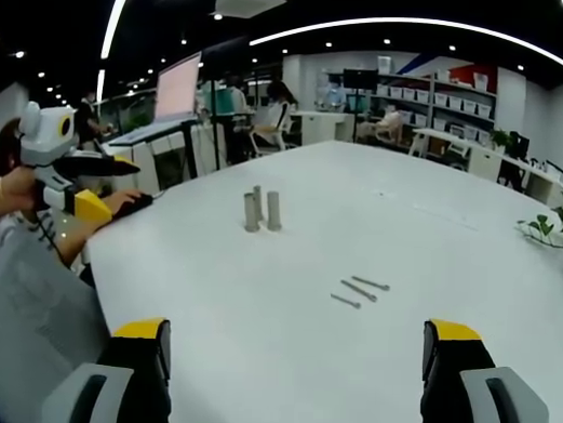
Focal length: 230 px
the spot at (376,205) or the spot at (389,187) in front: the spot at (376,205)
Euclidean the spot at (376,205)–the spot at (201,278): 38 cm
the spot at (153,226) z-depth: 41 cm
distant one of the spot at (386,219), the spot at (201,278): the spot at (386,219)
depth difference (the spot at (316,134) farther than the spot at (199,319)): 329 cm
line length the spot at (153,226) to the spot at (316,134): 345 cm
